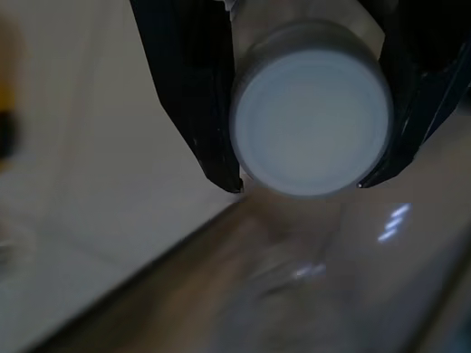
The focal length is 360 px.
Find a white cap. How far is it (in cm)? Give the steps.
Position in the image: (311, 122)
Edges: (231, 107), (392, 107)
Size in pixels = 392 - 231 = 161 px
Real size: about 3.3 cm
Depth = focal length * real size / size in pixels = 360 * 3.3 / 161 = 7.4 cm
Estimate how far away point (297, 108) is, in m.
0.074
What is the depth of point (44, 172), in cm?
83.0
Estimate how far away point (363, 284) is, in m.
0.800
